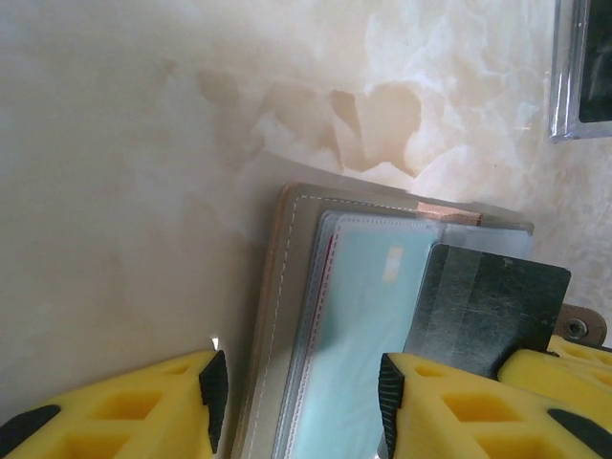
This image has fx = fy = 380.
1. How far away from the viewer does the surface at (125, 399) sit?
7.0cm
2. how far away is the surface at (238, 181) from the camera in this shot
8.6cm
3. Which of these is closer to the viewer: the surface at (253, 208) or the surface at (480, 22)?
The surface at (253, 208)
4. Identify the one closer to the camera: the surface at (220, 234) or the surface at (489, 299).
The surface at (220, 234)
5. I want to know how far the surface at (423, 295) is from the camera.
12.9cm
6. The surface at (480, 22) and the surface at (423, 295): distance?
9.7cm
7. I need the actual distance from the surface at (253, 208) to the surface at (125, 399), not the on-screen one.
4.8cm
